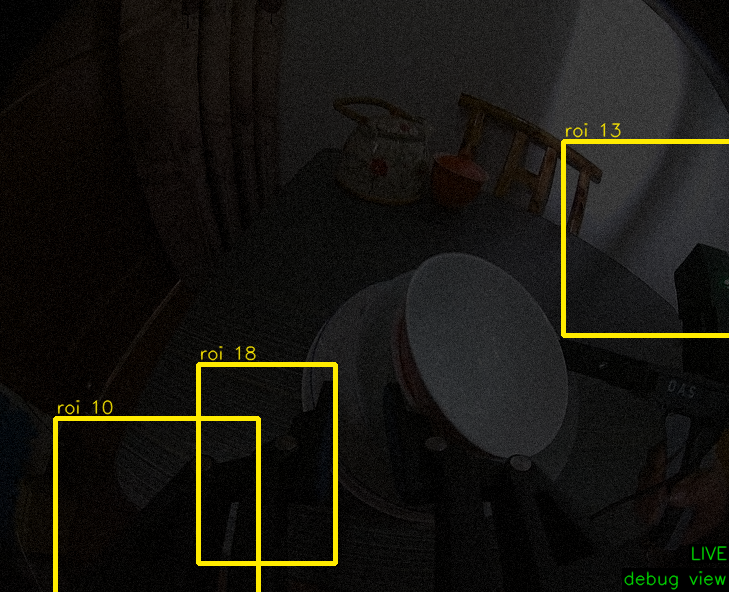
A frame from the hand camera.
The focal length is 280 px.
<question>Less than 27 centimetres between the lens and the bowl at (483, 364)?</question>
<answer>Yes.</answer>
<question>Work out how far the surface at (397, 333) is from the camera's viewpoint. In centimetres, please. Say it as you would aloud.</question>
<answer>Twelve centimetres.</answer>
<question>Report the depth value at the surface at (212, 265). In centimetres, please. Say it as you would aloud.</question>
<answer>Seventy-three centimetres.</answer>
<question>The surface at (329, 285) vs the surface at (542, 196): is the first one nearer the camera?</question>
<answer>Yes.</answer>
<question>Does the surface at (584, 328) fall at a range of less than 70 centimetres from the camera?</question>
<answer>Yes.</answer>
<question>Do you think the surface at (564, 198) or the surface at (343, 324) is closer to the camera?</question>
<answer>The surface at (343, 324).</answer>
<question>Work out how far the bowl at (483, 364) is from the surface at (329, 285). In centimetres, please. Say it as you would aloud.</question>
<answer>Sixteen centimetres.</answer>
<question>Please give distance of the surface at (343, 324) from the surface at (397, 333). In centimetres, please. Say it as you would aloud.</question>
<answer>Seven centimetres.</answer>
